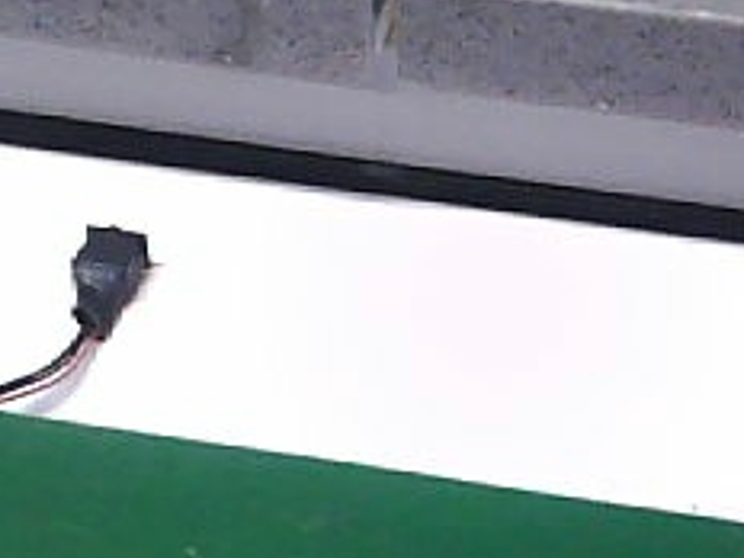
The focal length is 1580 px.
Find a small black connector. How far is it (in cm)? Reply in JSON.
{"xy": [110, 267], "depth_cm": 51.1}
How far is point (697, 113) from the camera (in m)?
0.497
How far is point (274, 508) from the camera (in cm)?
37.2
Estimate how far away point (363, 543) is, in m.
0.366
